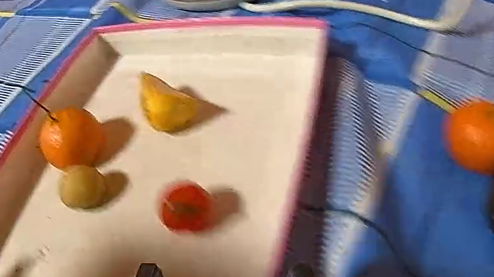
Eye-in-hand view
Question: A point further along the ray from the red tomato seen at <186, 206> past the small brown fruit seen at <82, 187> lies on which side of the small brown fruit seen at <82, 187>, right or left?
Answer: left

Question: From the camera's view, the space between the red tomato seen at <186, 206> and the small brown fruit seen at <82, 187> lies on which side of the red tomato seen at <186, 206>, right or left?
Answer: left

